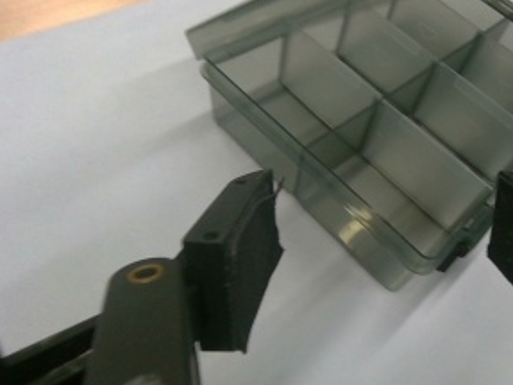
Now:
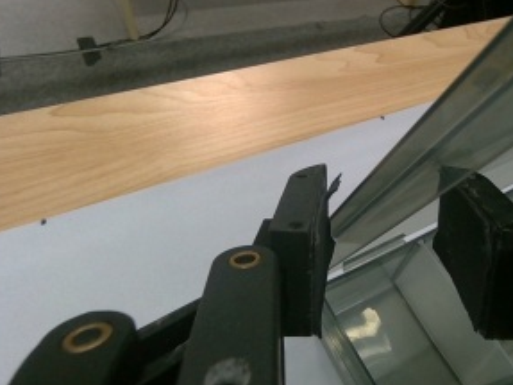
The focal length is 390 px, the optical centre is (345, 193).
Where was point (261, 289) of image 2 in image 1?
on the gripper
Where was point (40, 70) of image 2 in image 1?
out of view
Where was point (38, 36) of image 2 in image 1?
out of view
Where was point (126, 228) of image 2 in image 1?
[9, 68]
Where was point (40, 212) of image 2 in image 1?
out of view
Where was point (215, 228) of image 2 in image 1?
[105, 62]
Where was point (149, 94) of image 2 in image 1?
out of view
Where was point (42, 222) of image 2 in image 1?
out of view
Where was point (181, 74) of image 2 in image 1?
hidden
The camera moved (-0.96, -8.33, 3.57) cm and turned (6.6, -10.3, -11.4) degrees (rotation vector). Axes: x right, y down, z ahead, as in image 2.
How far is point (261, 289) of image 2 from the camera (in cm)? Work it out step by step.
Match in image 1: it moves with the camera, so can't triangulate
Depth by eye ≈ 6.5 cm
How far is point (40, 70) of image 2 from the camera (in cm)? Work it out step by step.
Match in image 1: out of view, so can't triangulate
Depth by eye ≈ 116.7 cm
